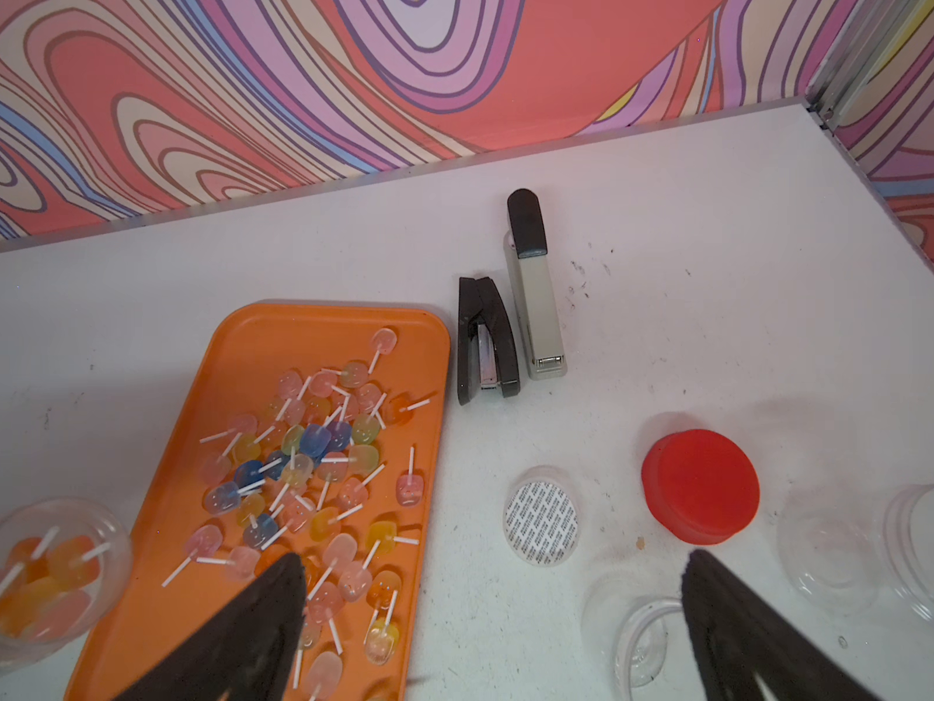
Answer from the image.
As the camera sees it, are both 'the gripper isn't right of the red lid' and 'the red lid isn't left of the gripper' true?
1: no 2: yes
Answer:
2
After mirroring the image left-to-right, would the red lid sit to the left or right of the white seal disc?
1: right 2: left
Answer:
2
